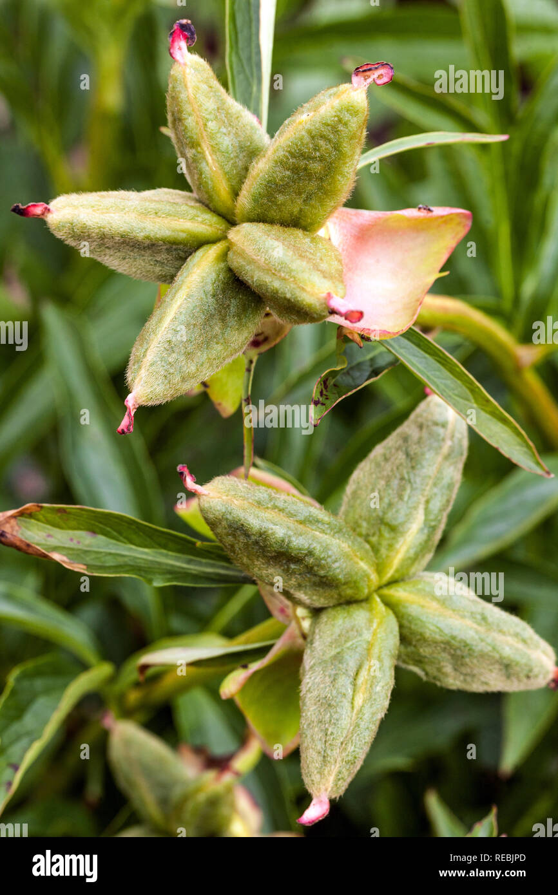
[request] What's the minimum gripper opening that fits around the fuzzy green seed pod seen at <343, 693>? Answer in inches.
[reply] 0.5 inches
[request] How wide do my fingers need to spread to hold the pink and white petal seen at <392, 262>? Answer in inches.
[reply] 0.9 inches
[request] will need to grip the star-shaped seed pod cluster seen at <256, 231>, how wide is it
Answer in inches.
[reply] 2.6 inches
